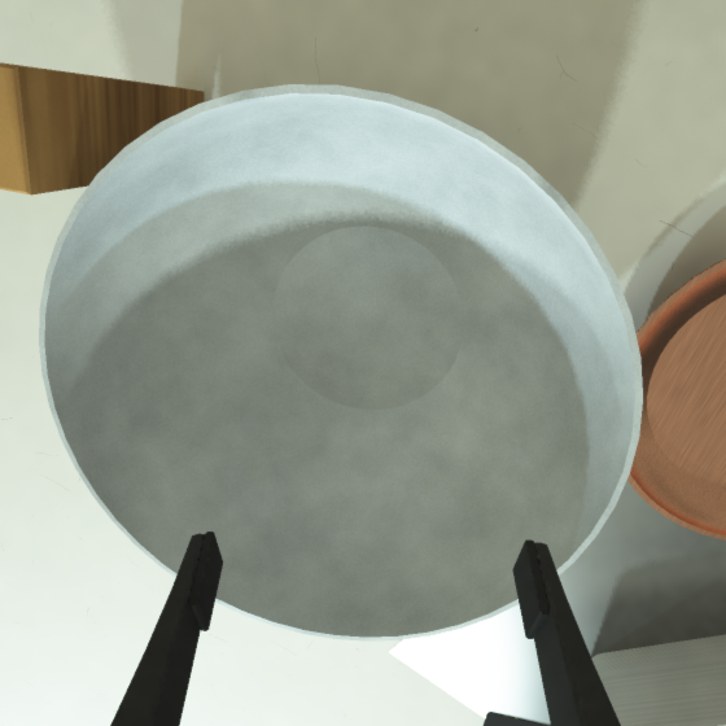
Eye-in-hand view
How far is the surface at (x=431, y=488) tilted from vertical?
33 degrees
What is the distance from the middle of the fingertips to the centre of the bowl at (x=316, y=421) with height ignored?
25 millimeters
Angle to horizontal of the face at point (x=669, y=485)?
30 degrees
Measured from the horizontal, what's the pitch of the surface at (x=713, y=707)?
90 degrees
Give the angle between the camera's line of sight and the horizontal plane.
65 degrees
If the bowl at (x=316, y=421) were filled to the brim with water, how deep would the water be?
96 millimeters
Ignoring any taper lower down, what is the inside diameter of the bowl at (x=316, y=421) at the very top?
190 millimeters
